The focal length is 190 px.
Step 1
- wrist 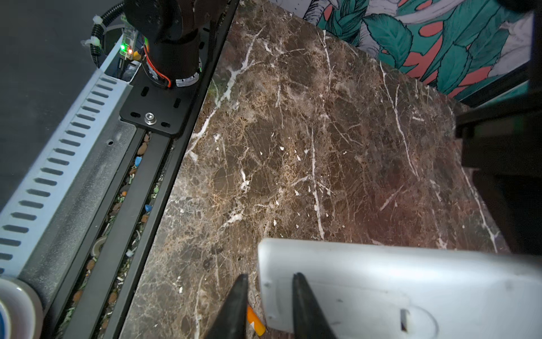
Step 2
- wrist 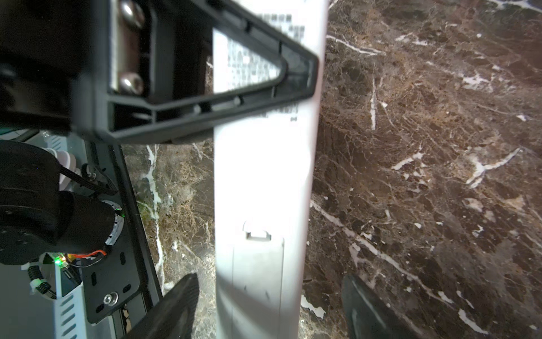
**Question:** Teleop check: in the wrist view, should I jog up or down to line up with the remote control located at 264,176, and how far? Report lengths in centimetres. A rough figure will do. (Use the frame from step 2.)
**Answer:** up 5 cm

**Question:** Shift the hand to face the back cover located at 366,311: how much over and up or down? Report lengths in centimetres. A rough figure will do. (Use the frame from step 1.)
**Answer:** right 5 cm; down 0 cm

